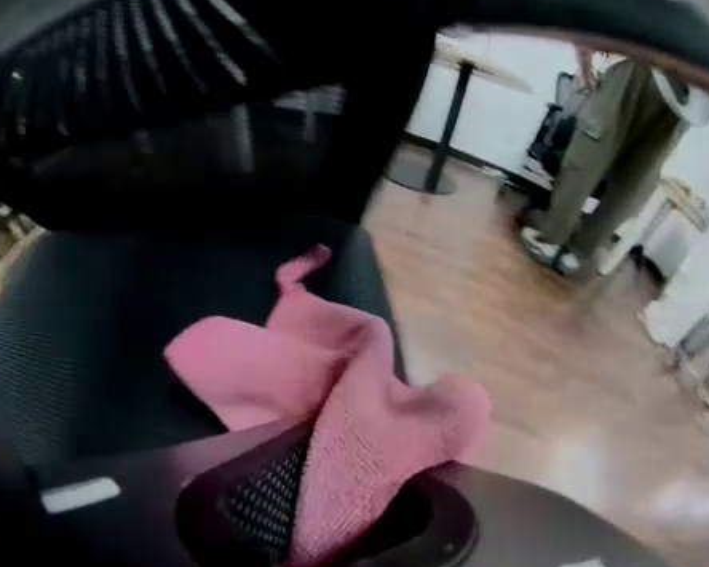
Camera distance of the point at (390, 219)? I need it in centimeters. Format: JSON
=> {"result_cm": 103.4}
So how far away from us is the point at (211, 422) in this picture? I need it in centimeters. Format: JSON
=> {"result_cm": 10.1}
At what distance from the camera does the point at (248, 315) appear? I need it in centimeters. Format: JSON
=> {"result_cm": 15.3}
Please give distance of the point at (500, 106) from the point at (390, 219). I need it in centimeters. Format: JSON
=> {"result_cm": 164.1}
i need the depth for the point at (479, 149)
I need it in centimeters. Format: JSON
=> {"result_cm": 188.1}
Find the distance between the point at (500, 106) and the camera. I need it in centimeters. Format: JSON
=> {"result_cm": 156.8}
